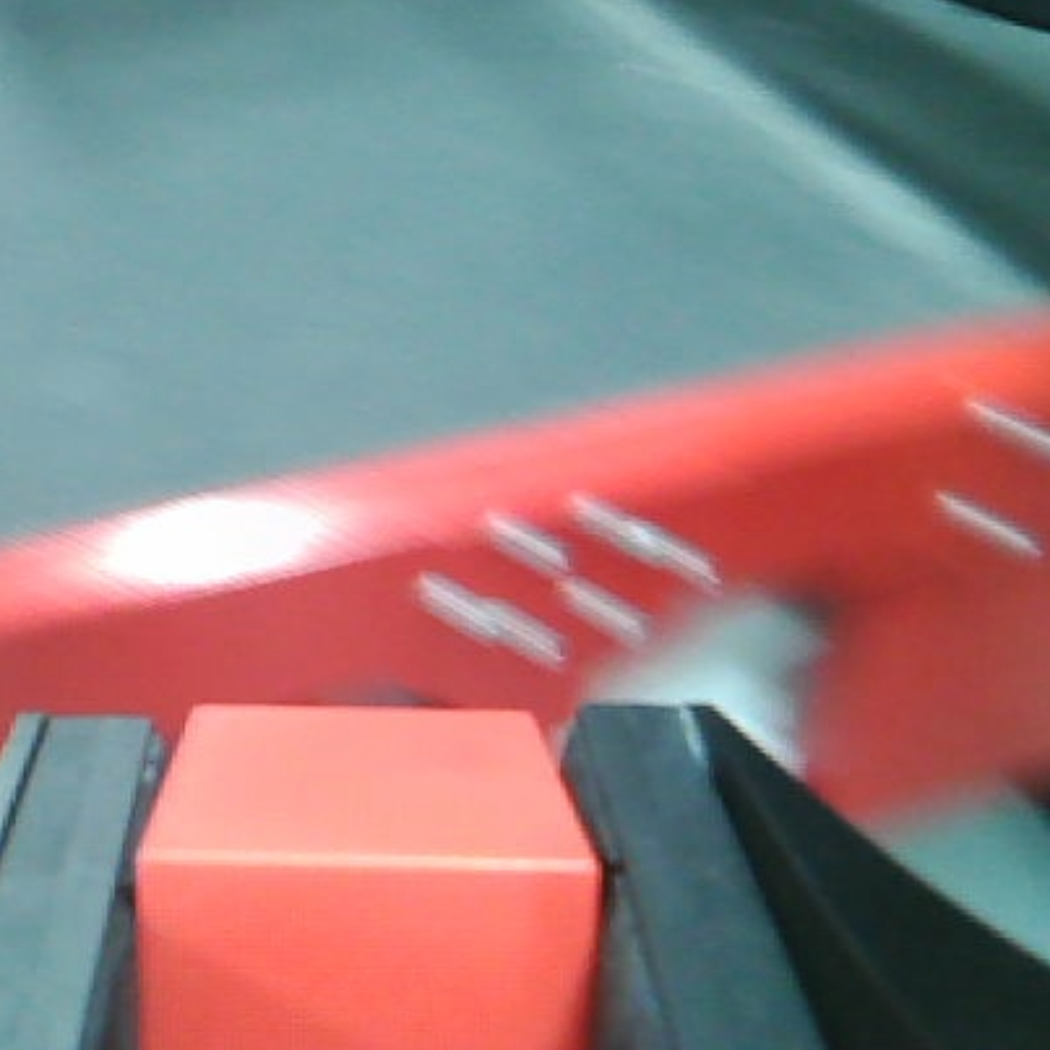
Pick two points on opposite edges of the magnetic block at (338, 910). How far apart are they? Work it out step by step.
Real size ≈ 3.2 cm
Opposite edges: (139, 910), (597, 910)
Apparent size = 597 − 139 = 458 px
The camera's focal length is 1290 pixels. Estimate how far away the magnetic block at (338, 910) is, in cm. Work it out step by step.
Distance = focal length × real size ÷ apparent size = 1290 × 3.2 ÷ 458 = 9.0 cm
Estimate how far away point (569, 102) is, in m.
0.793
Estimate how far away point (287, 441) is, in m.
0.552
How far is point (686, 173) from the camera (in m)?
0.721
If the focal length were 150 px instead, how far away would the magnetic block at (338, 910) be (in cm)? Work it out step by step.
Distance = focal length × real size ÷ apparent size = 150 × 3.2 ÷ 458 = 1.0 cm
